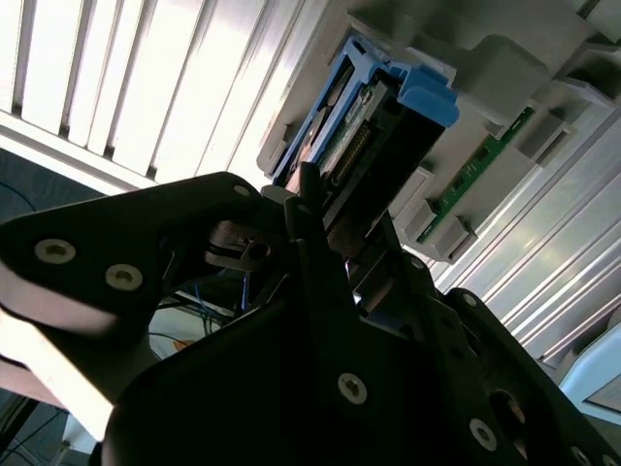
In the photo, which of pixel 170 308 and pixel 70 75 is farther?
pixel 170 308

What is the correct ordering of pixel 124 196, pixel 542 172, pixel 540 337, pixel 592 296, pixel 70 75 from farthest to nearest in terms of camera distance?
pixel 540 337
pixel 592 296
pixel 542 172
pixel 70 75
pixel 124 196

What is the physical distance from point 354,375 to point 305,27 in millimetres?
278

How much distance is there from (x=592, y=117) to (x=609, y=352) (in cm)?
23.9

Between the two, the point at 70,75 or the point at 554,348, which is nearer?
the point at 70,75

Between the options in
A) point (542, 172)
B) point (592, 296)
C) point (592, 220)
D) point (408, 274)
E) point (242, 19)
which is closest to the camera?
point (408, 274)

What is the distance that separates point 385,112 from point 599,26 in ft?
0.865

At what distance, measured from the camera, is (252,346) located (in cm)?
7.4

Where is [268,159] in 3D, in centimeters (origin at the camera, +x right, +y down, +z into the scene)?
(-3.5, -5.9, 32.3)

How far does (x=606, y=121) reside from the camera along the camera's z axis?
1.013 ft

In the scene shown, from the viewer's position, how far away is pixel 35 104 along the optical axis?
0.322 m

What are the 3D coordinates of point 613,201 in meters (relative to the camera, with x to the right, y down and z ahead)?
(0.276, -0.026, 0.344)

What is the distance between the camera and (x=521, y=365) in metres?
0.100

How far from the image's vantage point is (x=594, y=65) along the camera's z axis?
0.264m

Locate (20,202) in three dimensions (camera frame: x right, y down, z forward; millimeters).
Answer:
(-1017, -99, 1338)

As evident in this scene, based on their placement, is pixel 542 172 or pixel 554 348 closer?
pixel 542 172

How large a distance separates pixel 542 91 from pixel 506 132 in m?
0.043

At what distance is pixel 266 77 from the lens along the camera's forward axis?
11.95 inches

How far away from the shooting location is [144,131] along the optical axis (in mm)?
331

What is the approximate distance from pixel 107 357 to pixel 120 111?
12.21 inches

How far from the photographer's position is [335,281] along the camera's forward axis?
9.0 cm

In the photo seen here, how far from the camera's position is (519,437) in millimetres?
91

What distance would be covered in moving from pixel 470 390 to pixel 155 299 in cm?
6.5
